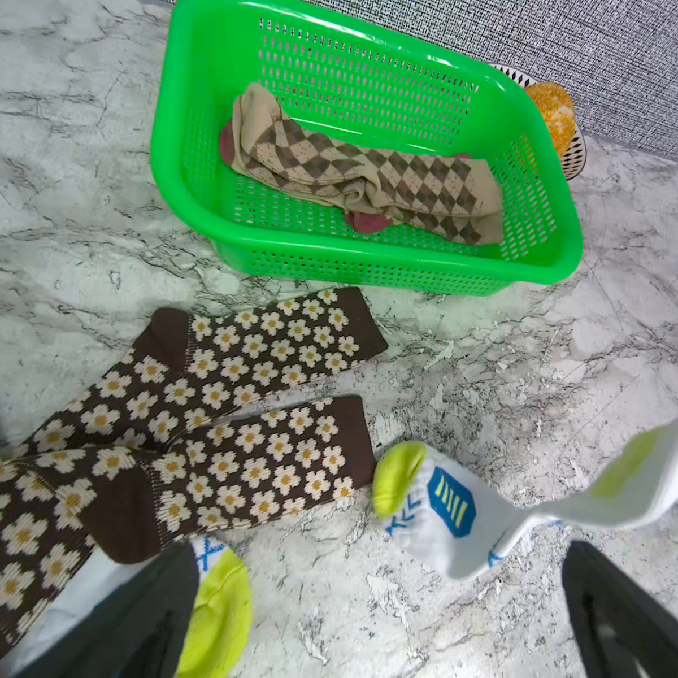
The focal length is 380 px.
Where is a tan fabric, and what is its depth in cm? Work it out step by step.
Pixel: (438, 194)
Edge pixels: (232, 125), (501, 216)
Size in the image = √((501 - 232)² + (216 - 125)²) = 284 px
Physical size ≈ 29.5 cm
Depth = focal length × physical size / size in the image = 380 × 29.5 / 284 = 39.5 cm
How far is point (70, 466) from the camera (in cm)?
21.4
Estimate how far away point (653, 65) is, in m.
0.603
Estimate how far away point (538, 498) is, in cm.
35.6
